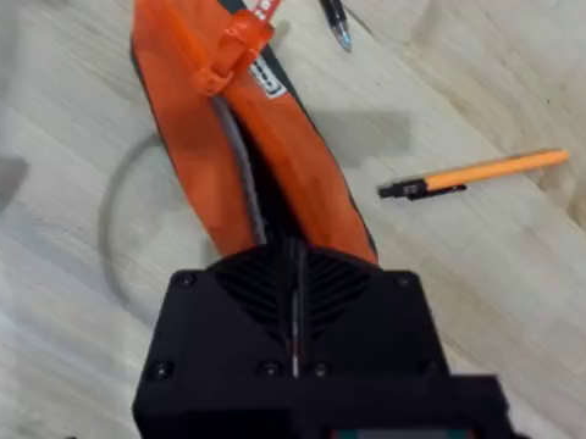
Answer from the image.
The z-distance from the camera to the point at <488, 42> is 12.2 inches.
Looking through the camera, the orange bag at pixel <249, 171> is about 8.0 inches away.
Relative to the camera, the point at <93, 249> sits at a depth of 11.5 inches.
